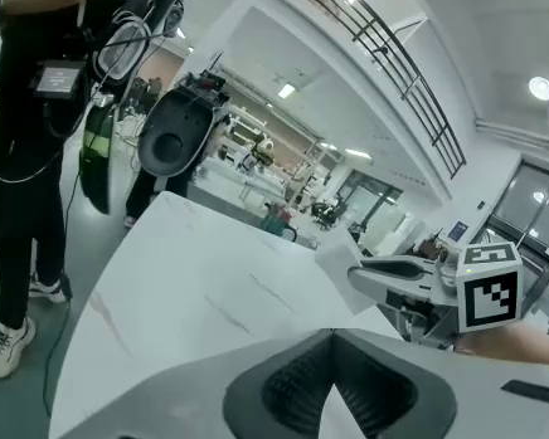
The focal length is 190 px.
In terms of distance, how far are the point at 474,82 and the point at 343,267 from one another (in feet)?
18.08

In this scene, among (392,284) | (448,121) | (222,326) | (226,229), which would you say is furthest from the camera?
(448,121)

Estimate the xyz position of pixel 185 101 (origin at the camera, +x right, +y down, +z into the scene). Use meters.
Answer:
(-0.492, -0.616, 0.943)

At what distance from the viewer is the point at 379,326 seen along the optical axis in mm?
436

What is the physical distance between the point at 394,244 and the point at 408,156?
2.06 metres

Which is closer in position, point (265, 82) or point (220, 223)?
point (220, 223)

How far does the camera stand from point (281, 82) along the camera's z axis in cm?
380.7

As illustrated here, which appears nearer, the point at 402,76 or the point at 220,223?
the point at 220,223

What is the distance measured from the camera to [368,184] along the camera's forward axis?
5.38 meters

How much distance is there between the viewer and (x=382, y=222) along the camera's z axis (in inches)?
173.79

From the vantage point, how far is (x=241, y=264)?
1.364 ft

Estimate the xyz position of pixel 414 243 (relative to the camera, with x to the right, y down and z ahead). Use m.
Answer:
(2.996, 0.487, 3.356)

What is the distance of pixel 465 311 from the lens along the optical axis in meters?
0.10

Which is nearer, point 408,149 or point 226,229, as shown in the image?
point 226,229

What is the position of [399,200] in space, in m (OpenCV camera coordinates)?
(3.420, -0.598, 4.534)

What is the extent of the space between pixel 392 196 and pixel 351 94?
3.31 m

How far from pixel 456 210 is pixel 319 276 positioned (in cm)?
462.1

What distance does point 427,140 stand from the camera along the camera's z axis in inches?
106.06

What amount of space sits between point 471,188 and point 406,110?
2603mm

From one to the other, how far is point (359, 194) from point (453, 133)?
3.19 m

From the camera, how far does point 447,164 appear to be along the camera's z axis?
10.365 ft

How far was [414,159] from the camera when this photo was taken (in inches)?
112.16

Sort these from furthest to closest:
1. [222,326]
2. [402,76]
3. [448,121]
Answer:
[448,121]
[402,76]
[222,326]
